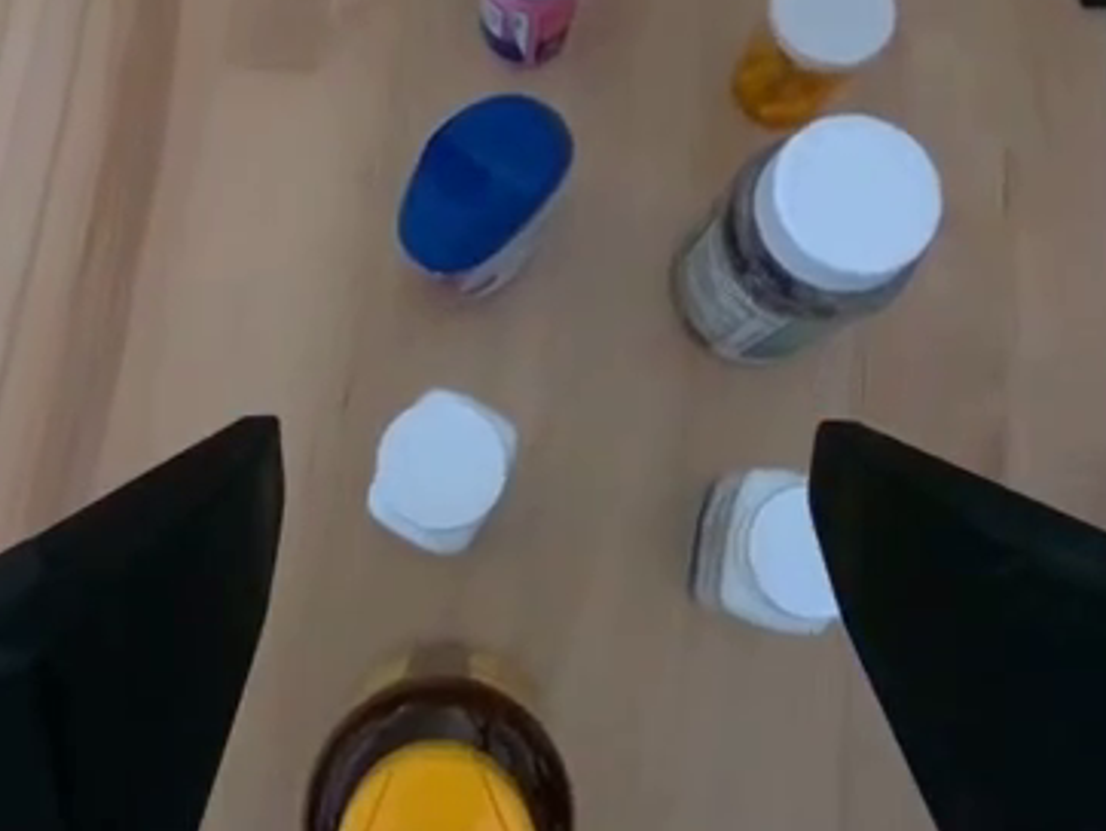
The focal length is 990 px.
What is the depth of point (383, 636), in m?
0.372
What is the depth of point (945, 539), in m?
0.083
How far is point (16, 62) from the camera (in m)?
0.472
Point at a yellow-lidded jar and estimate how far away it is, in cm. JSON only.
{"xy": [444, 783], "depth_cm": 23.3}
